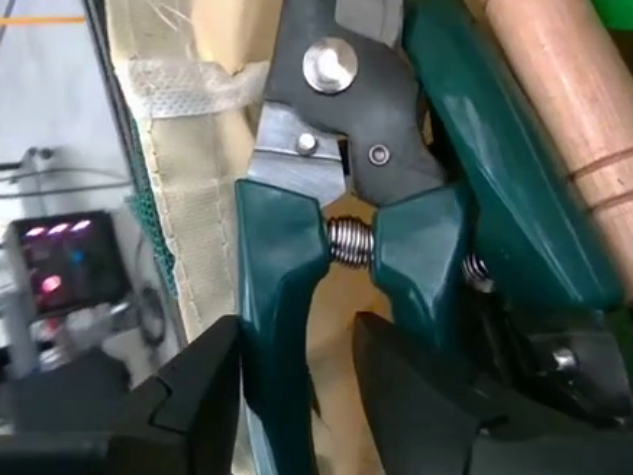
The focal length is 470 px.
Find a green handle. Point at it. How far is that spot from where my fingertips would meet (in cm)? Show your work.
Where the fingertips would meet: pixel (293, 329), depth ≈ 11.0 cm
Green handle: pixel (422, 226), depth ≈ 9.0 cm
Ahead = object depth - fingertip depth = 9.0 - 11.0 = -2.0 cm
Right of the fingertips ≈ 2.3 cm
Down from the fingertips ≈ -2.3 cm
Straight-line distance = √(ahead² + right² + down²) = √((-2.0)² + 2.3² + (-2.3)²) = 3.8 cm
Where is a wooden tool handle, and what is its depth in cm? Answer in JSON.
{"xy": [572, 74], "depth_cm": 7.8}
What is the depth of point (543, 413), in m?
0.061
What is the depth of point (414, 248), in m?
0.091
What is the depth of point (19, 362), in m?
2.287
